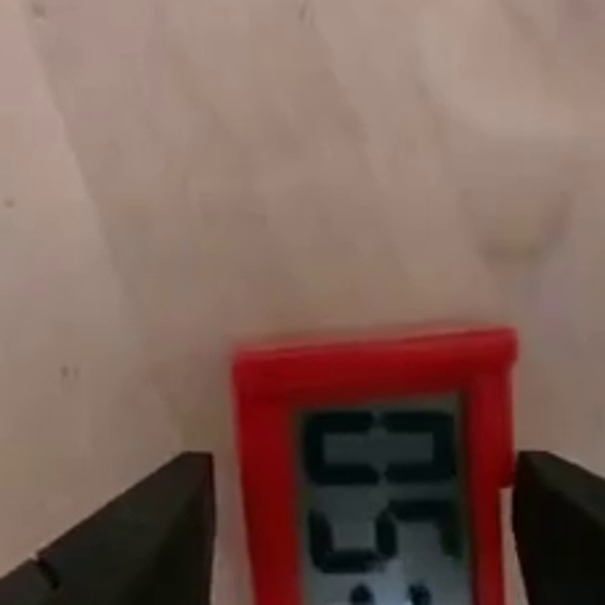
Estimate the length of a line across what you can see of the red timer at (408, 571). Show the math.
True span ≈ 3.2 cm
Opposite edges: (254, 579), (501, 567)
Apparent span = √((501 - 254)² + (579 - 567)²) = 247 px
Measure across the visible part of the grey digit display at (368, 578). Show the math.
True span ≈ 2.2 cm
Opposite edges: (303, 583), (470, 572)
Apparent span = √((470 - 303)² + (583 - 572)²) = 167 px
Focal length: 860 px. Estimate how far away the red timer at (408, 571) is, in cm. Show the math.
Depth = focal length · true span / apparent span = 860 · 3.2 / 247 = 11.1 cm
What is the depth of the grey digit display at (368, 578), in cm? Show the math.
Depth = focal length · true span / apparent span = 860 · 2.2 / 167 = 11.3 cm
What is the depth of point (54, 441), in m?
0.119
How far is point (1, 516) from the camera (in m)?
0.119
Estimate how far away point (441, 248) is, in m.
0.120
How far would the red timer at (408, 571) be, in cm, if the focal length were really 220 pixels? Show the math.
Depth = focal length · true span / apparent span = 220 · 3.2 / 247 = 2.9 cm
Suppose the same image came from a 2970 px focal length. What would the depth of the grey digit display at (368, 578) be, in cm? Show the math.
Depth = focal length · true span / apparent span = 2970 · 2.2 / 167 = 39.1 cm
